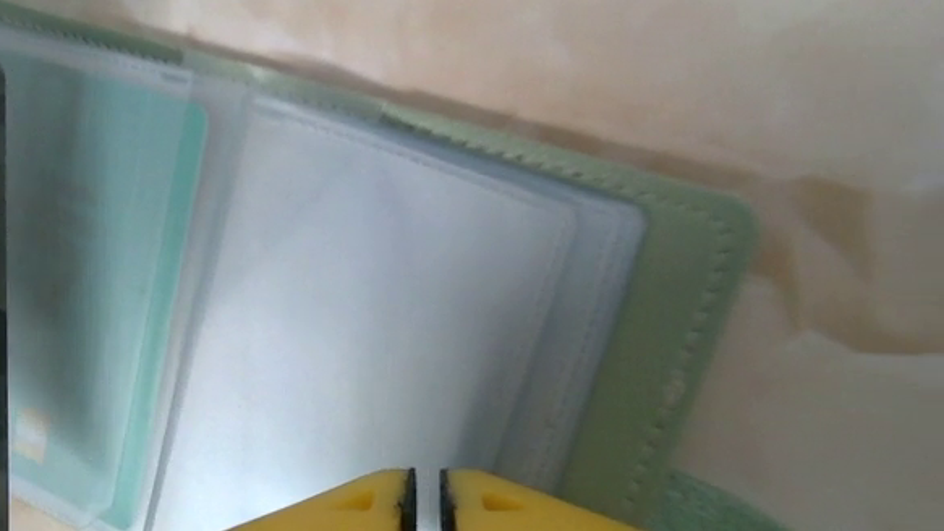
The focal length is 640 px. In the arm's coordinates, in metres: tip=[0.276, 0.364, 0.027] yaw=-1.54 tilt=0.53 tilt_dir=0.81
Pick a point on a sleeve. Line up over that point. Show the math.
Sleeve: at (395, 303)
Where the gripper would land: (445, 483)
Error right in the image ~ -0.007 m
Error up in the image ~ 0.028 m
Image right, in the arm's axes = (cos(yaw), sin(yaw)) = (cos(-1.54), sin(-1.54)) = (0.031, -1.000)
Image up, in the arm's axes = (-sin(yaw), cos(yaw)) = (1.000, 0.031)
Move = error right * image right + error up * image up = -0.007 * (0.031, -1.000) + 0.028 * (1.000, 0.031) = (0.028, 0.008) m
Target = tip + move = (0.276, 0.364) + (0.028, 0.008) = (0.304, 0.372) m
Distance to move = sqrt(0.028**2 + 0.008**2) = 0.029 m
Lined up already (within 0.02 m)? 0.029 >= 0.02, so no
